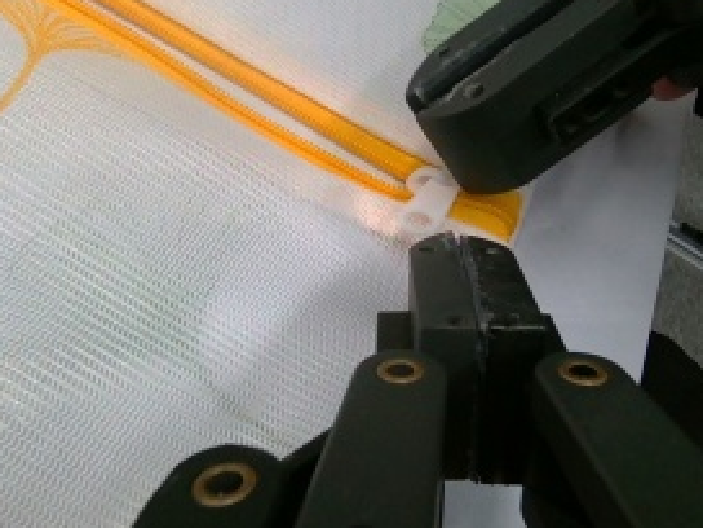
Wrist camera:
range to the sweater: Not found
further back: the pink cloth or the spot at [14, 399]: No pink cloth in view
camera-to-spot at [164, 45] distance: 12.1 centimeters
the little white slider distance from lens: 11.8 centimeters
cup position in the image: Not in frame
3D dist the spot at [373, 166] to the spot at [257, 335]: 4.5 centimeters
